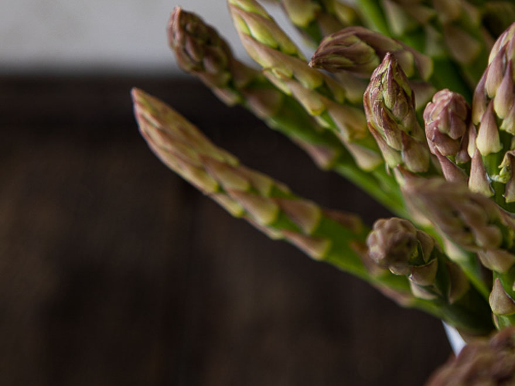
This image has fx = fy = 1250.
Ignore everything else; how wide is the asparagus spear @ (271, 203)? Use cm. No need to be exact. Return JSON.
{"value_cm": 1}
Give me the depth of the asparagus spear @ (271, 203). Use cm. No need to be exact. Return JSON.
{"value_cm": 30}
